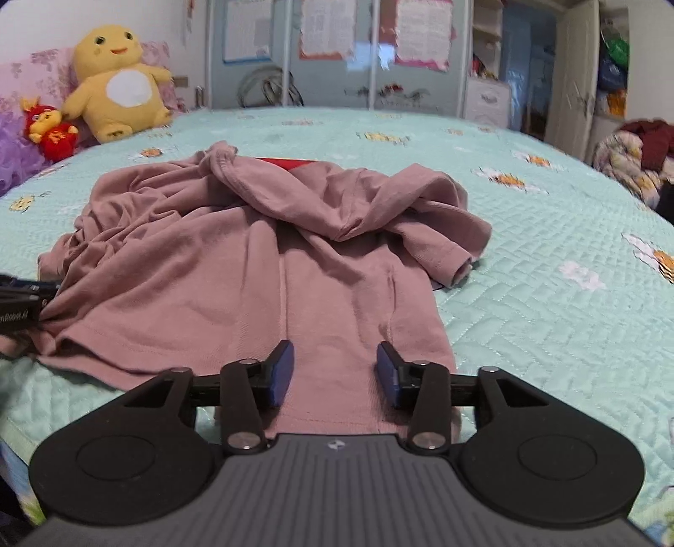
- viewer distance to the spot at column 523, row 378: 14.2 cm
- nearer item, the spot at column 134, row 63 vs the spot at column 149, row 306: The spot at column 149, row 306
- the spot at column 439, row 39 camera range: 174.8 cm
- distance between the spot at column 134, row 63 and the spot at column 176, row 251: 144.9 cm
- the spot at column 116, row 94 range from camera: 87.4 cm
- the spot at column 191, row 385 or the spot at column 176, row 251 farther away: The spot at column 176, row 251
